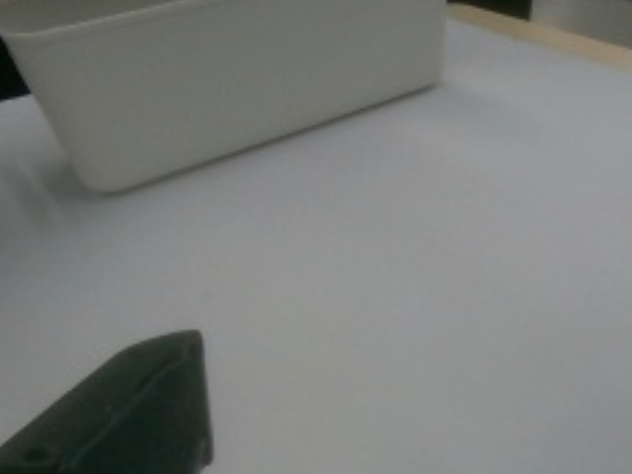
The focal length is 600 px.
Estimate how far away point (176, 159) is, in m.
0.37
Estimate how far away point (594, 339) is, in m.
0.25
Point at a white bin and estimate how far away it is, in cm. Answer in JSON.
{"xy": [239, 70], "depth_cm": 36.3}
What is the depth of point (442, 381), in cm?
24.0
